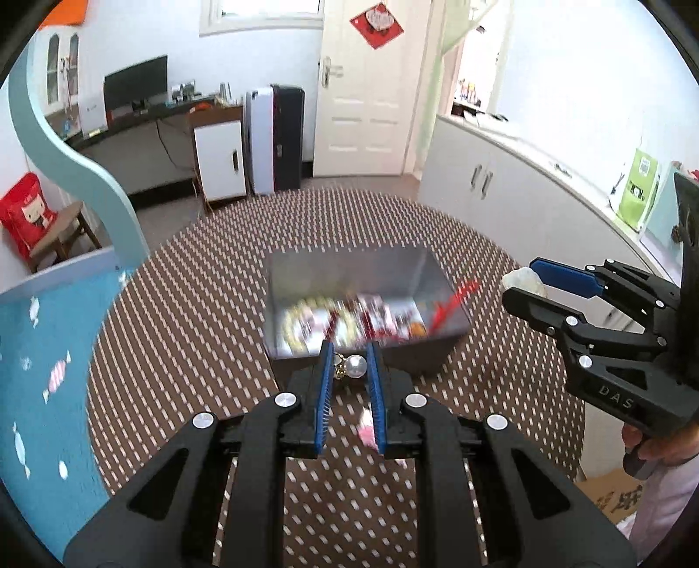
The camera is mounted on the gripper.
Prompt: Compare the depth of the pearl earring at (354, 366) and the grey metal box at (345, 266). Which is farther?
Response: The grey metal box.

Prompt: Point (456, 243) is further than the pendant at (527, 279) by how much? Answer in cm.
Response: Approximately 22.4 cm.

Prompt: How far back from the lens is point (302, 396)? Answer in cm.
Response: Approximately 7.9 cm.

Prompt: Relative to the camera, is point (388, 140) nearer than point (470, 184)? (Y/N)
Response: N.

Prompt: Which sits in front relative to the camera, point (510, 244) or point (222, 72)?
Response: Point (510, 244).

